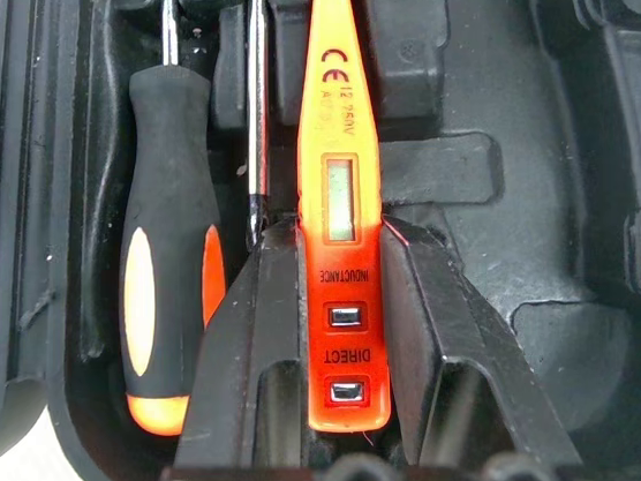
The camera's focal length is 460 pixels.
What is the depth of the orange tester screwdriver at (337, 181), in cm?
9.2
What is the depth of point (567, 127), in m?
0.115
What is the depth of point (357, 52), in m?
0.098
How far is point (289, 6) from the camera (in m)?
0.107
